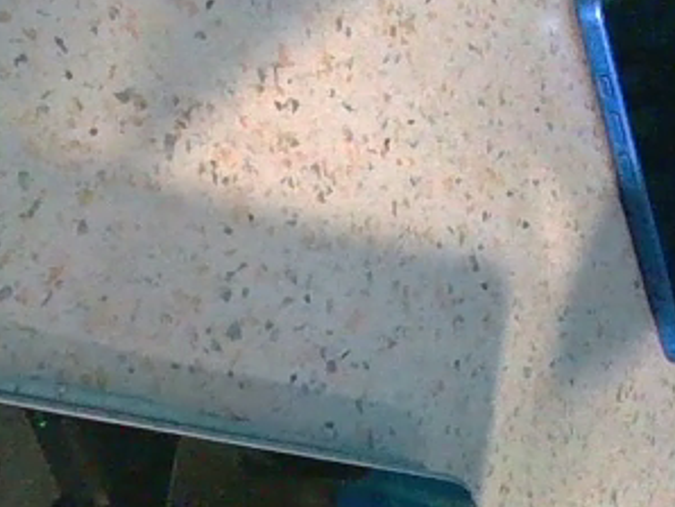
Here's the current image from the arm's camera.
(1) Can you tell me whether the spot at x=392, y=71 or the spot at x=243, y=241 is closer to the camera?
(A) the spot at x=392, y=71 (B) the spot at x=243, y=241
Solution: (B)
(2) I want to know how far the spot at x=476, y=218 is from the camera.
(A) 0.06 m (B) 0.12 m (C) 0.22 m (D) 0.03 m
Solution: (C)
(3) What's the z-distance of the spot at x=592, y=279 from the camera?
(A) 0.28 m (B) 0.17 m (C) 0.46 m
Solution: (A)
